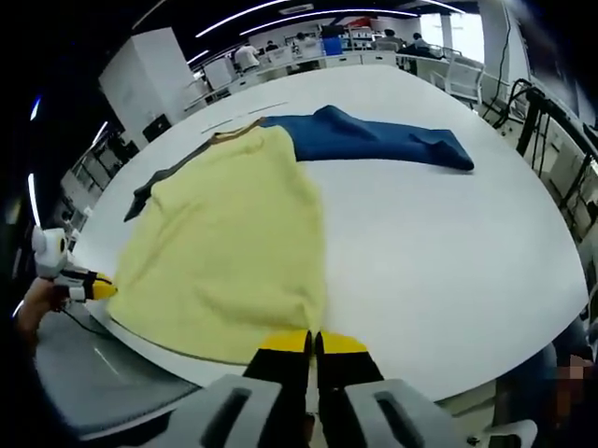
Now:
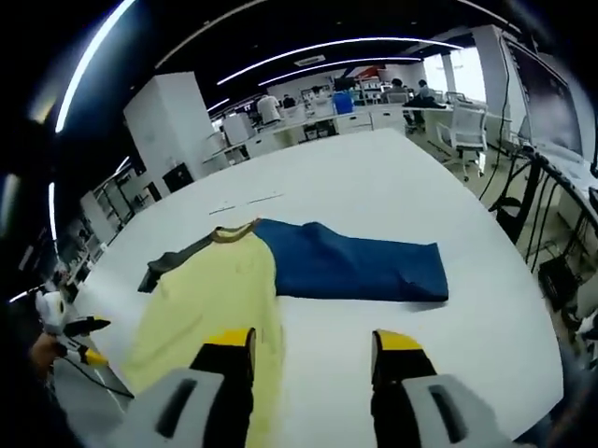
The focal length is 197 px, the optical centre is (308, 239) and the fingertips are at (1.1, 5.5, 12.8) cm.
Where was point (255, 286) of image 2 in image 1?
[272, 156]
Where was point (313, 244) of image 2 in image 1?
[330, 122]
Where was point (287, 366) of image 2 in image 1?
[326, 219]
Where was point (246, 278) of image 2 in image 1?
[259, 154]
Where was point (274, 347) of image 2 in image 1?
[308, 200]
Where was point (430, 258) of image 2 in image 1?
[447, 136]
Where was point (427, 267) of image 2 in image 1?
[447, 141]
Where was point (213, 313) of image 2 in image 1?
[222, 196]
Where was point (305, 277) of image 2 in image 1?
[326, 145]
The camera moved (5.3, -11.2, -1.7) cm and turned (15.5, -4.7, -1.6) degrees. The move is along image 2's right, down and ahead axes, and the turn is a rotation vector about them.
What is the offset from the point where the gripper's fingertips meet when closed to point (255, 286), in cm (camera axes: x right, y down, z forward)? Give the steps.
In image 1: (272, 156)
Lens distortion: too large to triangulate
Depth by eye ≈ 29.1 cm
Right of the camera ≈ -8.2 cm
Down from the camera ≈ 7.2 cm
From the fingertips = (right, down, depth) - fingertips = (-8.2, 7.2, 29.1) - (1.1, 5.5, 12.8) = (-9.3, 1.7, 16.3) cm
If I closed now, would that point be between the fingertips? no
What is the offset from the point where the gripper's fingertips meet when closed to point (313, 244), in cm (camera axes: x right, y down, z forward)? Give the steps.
In image 1: (330, 122)
Lens distortion: too large to triangulate
Depth by eye ≈ 32.9 cm
Right of the camera = (x - centre x) · depth / focal length = (313 - 308) · 32.9 / 197 = 0.8 cm
Down from the camera = (y - centre y) · depth / focal length = (244 - 239) · 32.9 / 197 = 0.8 cm
From the fingertips = (right, down, depth) - fingertips = (0.8, 0.8, 32.9) - (1.1, 5.5, 12.8) = (-0.3, -4.7, 20.1) cm
If I closed now, would that point be between the fingertips? no
